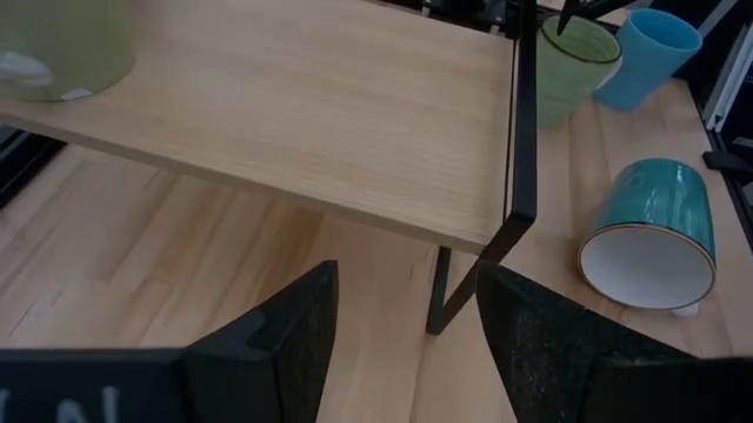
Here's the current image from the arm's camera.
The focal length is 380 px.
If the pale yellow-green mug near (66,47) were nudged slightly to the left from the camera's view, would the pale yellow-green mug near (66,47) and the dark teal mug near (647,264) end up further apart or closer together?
further apart
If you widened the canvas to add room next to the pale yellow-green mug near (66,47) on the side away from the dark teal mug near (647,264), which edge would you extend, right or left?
left
